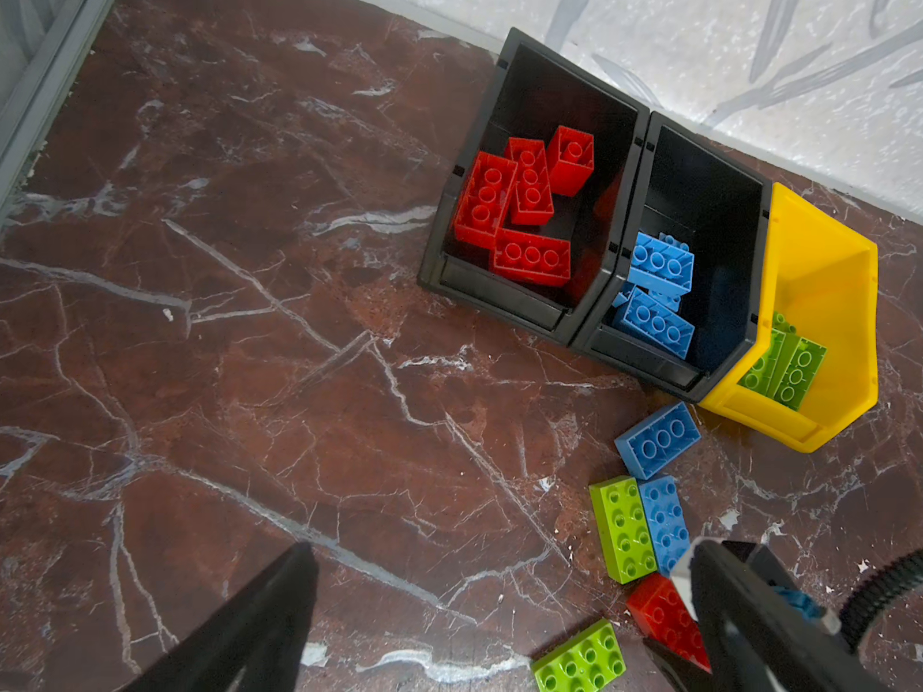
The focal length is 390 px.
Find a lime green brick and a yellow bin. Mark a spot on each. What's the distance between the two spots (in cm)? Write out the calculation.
Lime green brick: at (616, 498), depth: about 29.0 cm
Yellow bin: at (820, 282), depth: about 37.8 cm
Gap across the image: about 27.8 cm
Depth gap = 37.8 - 29.0 = 8.8 cm
Total distance = sqrt(gap across the image^2 + depth gap^2) = sqrt(27.8^2 + 8.8^2) = 29.2 cm
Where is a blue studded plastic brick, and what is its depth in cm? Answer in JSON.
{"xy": [666, 433], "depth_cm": 31.3}
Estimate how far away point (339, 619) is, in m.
0.243
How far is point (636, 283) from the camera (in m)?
0.318
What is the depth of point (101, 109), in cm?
26.5
